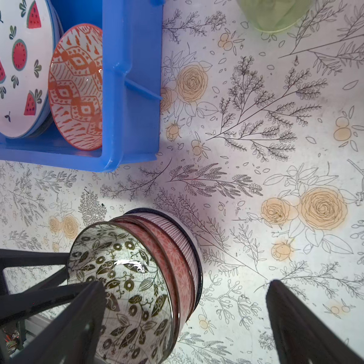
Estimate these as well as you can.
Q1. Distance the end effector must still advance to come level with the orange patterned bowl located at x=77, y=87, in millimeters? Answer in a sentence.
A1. The approach-axis offset between the TCP and the orange patterned bowl located at x=77, y=87 is 214 millimeters.

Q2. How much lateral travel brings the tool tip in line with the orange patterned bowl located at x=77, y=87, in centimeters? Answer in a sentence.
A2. The side offset from the fingertips to the orange patterned bowl located at x=77, y=87 works out to 13.2 centimeters to the left.

